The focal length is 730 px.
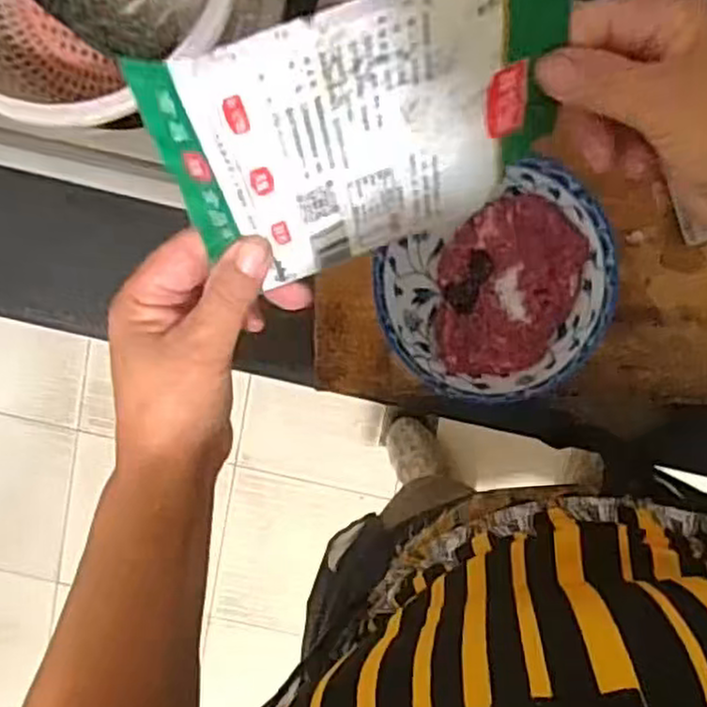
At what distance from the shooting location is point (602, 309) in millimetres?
455

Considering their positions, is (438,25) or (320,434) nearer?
(438,25)

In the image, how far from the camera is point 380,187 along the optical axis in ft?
1.105

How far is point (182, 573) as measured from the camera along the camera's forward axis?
1.130 ft

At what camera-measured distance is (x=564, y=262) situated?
48.0cm

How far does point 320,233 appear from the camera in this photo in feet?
1.125

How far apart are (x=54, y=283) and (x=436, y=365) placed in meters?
0.307

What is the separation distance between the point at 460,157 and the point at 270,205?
0.088 meters

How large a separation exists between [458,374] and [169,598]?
24.1 centimetres

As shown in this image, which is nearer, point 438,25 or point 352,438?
point 438,25

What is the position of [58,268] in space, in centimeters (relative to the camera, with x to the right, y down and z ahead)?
(-21.8, -5.7, 60.5)

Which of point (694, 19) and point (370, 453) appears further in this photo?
point (370, 453)

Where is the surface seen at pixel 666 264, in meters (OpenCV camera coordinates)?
(0.220, -0.060, 0.505)

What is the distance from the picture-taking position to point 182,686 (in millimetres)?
344

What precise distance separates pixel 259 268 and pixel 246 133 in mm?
65

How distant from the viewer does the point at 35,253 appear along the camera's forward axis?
60.1 centimetres

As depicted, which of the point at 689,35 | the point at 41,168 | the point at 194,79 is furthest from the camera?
the point at 41,168

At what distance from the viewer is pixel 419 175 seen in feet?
1.115

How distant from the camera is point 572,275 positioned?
1.581 ft

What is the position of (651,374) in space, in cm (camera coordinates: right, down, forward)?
(21.4, 1.6, 50.6)

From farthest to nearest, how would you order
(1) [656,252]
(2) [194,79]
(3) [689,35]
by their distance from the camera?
(1) [656,252] > (3) [689,35] > (2) [194,79]

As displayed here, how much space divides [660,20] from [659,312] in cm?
24.4

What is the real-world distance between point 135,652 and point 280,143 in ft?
0.734
